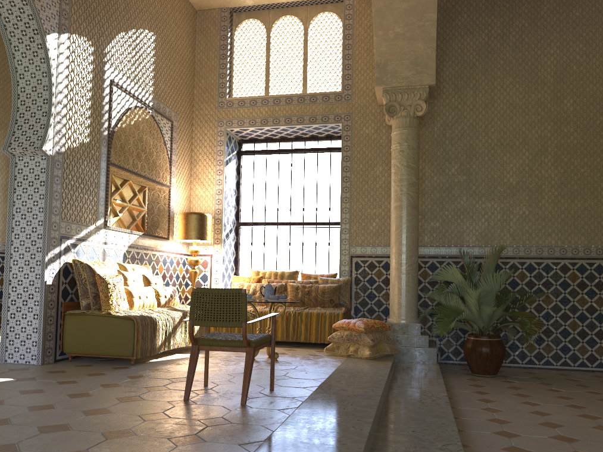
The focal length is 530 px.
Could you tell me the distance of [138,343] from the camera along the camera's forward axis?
7.74 metres

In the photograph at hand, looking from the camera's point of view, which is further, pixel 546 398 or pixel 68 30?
pixel 68 30

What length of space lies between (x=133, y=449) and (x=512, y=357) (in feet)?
29.8

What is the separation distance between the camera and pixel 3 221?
13.6 meters

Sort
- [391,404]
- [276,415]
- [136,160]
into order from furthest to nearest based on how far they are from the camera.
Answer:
[136,160], [391,404], [276,415]

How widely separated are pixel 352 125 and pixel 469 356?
5.67 metres

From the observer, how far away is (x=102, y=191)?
9.24 meters

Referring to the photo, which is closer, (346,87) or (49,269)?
(49,269)

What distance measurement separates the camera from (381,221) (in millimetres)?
11762

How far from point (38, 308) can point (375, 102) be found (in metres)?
8.14

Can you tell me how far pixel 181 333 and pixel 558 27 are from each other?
393 inches

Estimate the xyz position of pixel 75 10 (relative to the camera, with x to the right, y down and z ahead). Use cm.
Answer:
(-362, -345, 864)

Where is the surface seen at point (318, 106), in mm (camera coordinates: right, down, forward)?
(400, -2755, 12379)

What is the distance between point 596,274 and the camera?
35.1ft

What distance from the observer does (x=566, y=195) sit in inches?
433

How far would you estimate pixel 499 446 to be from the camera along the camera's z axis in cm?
535

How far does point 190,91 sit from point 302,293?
567 cm

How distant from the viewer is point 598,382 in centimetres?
933

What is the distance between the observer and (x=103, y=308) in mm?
7984

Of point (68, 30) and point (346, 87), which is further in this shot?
point (346, 87)

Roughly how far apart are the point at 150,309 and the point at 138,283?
2.02 feet

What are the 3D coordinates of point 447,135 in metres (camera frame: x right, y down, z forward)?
(3.20, -1.98, 11.67)

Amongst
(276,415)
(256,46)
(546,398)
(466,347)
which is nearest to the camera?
(276,415)
